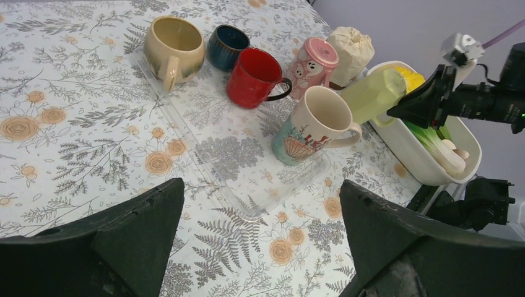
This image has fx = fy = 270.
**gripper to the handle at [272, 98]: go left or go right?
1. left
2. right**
2

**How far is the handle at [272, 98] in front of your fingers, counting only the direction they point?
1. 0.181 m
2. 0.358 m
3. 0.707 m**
2

